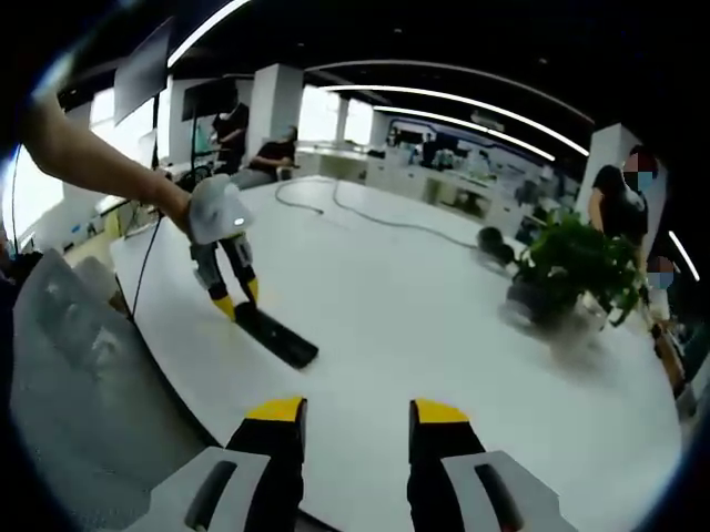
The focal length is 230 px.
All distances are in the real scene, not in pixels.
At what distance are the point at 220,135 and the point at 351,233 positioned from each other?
223.7 cm

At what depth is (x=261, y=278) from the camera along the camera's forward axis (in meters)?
0.415

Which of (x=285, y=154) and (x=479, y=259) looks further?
(x=285, y=154)

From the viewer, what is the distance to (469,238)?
76.0cm

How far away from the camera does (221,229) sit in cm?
22.6

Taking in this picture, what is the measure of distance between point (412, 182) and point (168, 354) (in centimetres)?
271.5

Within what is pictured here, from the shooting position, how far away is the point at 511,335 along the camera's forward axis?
37.5 centimetres

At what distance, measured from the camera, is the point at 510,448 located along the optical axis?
19.8cm

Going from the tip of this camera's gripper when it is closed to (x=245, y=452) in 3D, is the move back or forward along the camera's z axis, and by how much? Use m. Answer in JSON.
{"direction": "back", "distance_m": 0.070}

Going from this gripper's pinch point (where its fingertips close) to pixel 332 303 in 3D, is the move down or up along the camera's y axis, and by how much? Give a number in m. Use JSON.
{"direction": "up", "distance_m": 0.028}

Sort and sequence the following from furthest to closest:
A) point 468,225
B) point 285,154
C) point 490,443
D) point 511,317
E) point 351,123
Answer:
1. point 351,123
2. point 285,154
3. point 468,225
4. point 511,317
5. point 490,443

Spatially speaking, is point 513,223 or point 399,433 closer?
point 399,433

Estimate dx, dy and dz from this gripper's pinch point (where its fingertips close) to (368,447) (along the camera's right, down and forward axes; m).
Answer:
(0.003, 0.115, 0.079)

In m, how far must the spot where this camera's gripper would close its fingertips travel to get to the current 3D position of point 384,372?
0.174

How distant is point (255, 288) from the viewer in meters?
0.338

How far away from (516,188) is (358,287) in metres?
3.171

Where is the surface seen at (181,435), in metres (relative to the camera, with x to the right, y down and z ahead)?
(-0.192, 0.164, 0.165)

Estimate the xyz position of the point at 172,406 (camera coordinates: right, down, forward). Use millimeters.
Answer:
(-219, 144, 190)

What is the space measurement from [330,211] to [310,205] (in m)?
0.086

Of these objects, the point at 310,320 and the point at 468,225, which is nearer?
the point at 310,320

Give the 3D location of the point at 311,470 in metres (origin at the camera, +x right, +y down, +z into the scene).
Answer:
(-0.044, 0.183, 0.177)

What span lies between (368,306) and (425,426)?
1.029ft

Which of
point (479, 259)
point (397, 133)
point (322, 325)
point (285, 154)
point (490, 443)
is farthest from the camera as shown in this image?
point (397, 133)

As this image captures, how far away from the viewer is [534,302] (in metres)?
0.374

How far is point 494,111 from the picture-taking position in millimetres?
3476

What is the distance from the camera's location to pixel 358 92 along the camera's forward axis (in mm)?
4328

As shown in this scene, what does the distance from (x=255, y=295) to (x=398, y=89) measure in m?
5.277
